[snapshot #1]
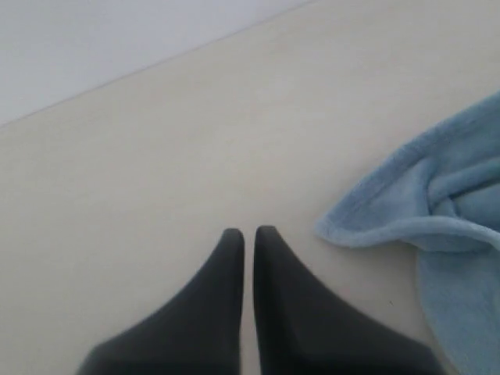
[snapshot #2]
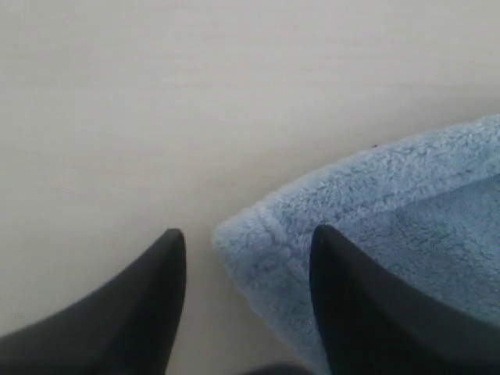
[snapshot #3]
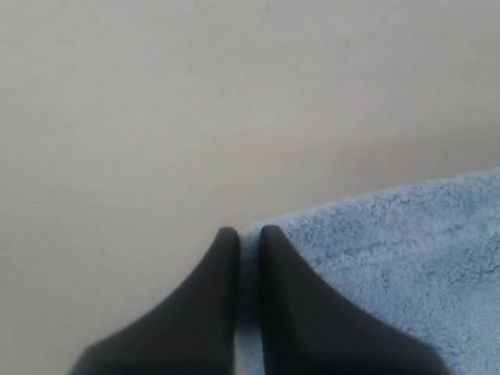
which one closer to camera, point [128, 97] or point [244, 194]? point [244, 194]
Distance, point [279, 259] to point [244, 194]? around 0.165 m
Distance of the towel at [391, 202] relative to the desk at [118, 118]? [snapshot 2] around 0.101 m
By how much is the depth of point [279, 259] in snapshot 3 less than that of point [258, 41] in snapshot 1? 0.545 m
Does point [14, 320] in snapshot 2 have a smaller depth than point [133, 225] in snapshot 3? yes
